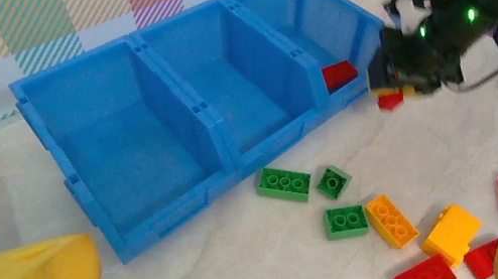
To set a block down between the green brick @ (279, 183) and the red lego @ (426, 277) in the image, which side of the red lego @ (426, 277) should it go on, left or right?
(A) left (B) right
A
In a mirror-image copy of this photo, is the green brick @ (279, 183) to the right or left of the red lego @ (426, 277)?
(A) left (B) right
B
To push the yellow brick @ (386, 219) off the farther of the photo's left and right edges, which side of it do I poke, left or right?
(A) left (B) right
B
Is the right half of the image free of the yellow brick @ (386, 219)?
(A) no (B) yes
A
